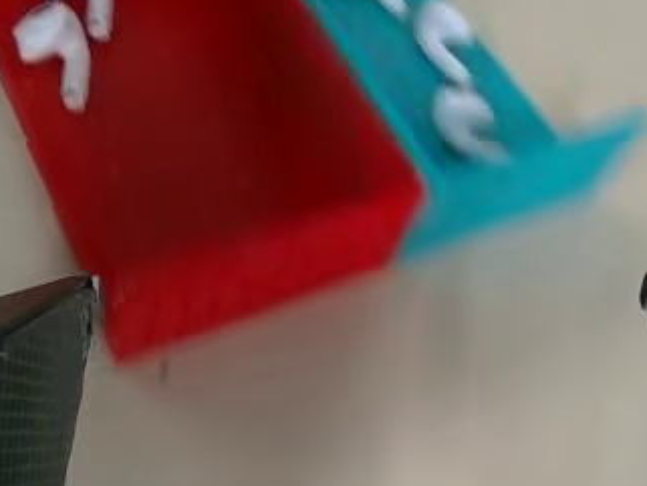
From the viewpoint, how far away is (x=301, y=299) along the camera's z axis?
0.652 feet

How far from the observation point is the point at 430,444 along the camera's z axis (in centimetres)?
18.6

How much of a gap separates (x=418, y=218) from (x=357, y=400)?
0.05 m

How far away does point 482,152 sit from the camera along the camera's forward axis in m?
0.23

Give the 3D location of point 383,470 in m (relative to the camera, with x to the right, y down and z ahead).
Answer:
(0.014, 0.052, 0.180)

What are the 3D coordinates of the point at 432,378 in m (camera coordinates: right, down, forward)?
(0.027, 0.033, 0.196)

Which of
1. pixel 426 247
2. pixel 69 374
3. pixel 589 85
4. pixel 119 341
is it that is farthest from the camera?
pixel 589 85

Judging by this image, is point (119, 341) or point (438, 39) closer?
point (119, 341)

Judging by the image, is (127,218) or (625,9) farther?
(625,9)

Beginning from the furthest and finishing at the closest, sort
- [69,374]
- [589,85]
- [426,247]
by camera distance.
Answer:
[589,85] > [426,247] > [69,374]

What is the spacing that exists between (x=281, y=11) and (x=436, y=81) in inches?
2.30

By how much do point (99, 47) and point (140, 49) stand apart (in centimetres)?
1.2

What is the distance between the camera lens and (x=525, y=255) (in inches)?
8.86

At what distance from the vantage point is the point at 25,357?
78 mm

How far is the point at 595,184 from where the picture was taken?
0.24 metres

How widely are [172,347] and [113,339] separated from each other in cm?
1.6

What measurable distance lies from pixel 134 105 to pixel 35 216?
0.146 ft

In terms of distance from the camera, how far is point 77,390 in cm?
9.6

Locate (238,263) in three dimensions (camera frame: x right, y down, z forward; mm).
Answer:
(-18, 4, 168)

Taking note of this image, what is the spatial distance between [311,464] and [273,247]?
50 millimetres

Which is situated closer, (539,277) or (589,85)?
(539,277)

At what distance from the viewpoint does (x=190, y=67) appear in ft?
0.78

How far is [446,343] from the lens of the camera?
0.20 metres
